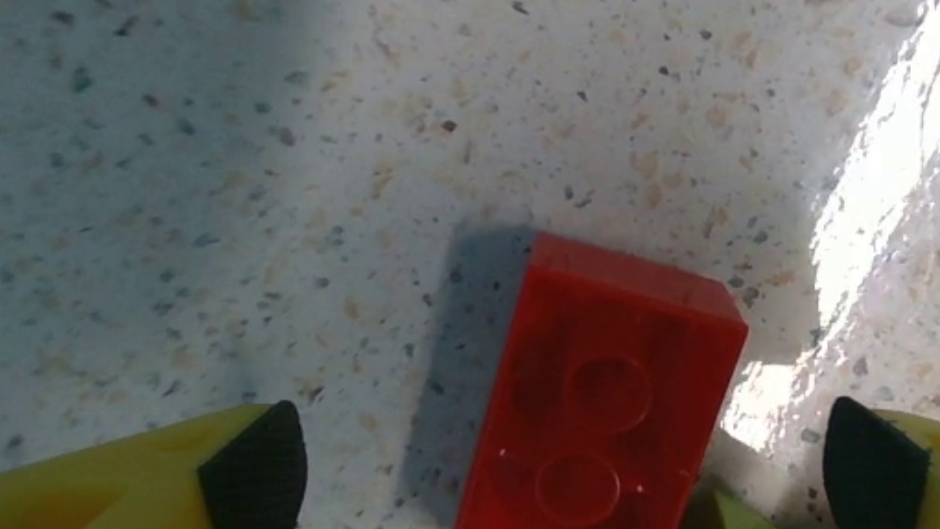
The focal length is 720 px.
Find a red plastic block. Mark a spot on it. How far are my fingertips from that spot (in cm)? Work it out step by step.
Where the fingertips would meet: at (566, 445), depth ≈ 9.3 cm
Red plastic block: at (623, 343), depth ≈ 10.0 cm
Ahead = object depth - fingertip depth = 10.0 - 9.3 = 0.7 cm
Right of the fingertips ≈ 0.8 cm
Down from the fingertips ≈ -1.2 cm
Distance = sqrt(ahead^2 + right^2 + down^2) = sqrt(0.7^2 + 0.8^2 + (-1.2)^2) = 1.6 cm
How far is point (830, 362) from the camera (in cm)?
12.3
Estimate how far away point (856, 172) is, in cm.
11.6
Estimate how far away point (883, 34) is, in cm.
11.2
